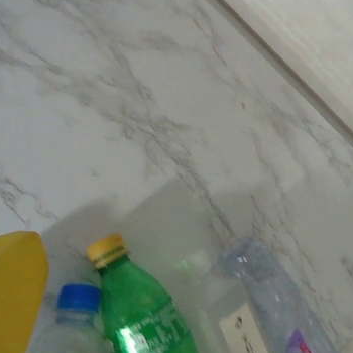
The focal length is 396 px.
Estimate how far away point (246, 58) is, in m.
0.520
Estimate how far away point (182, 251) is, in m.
0.380
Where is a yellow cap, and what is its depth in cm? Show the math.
Location: (108, 250)
Edges: (89, 259), (123, 241)
Size in the image = sqrt((123 - 89)^2 + (259 - 241)^2) = 38 px
Real size ≈ 2.9 cm
Depth = focal length * real size / size in the image = 396 * 2.9 / 38 = 30.2 cm
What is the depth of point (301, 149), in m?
0.524
